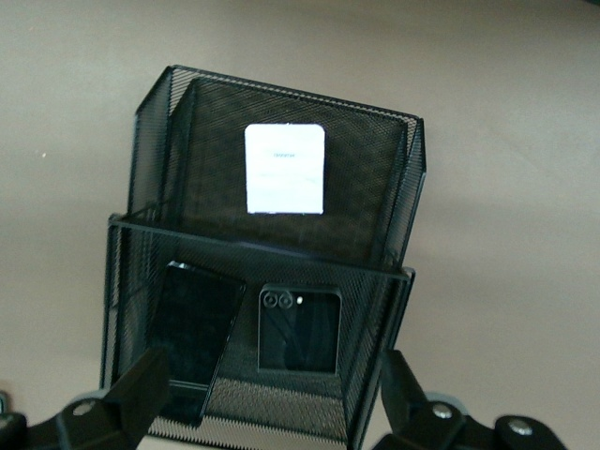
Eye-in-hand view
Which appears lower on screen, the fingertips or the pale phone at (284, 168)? The fingertips
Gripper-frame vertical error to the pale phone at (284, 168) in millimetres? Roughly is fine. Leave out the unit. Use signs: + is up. +93
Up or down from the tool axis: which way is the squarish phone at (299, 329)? down
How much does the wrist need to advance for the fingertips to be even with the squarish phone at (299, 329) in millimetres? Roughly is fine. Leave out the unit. 147
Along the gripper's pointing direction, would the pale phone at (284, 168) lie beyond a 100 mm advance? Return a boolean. True
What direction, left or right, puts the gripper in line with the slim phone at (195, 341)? left
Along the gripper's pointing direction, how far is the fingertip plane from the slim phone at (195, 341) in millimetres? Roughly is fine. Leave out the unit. 155
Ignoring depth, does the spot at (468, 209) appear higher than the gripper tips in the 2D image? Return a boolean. True
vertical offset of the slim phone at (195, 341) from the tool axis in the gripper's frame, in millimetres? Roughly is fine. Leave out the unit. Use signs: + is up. -62
